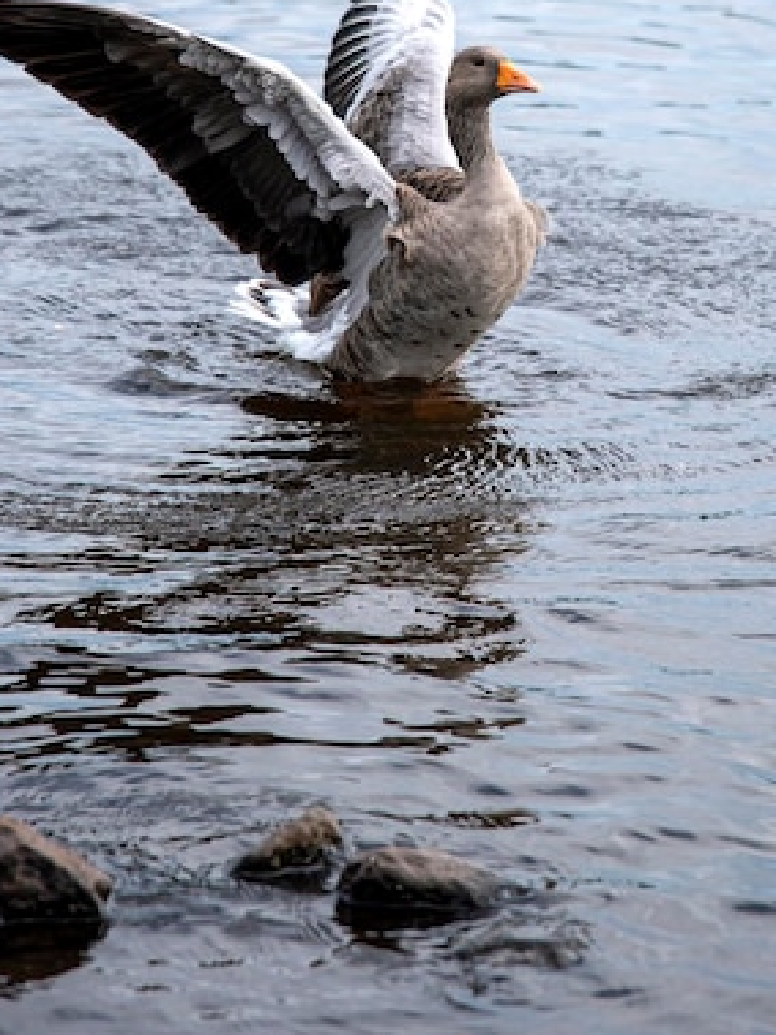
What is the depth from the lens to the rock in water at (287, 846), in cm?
595.7
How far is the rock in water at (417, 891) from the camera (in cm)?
579.3
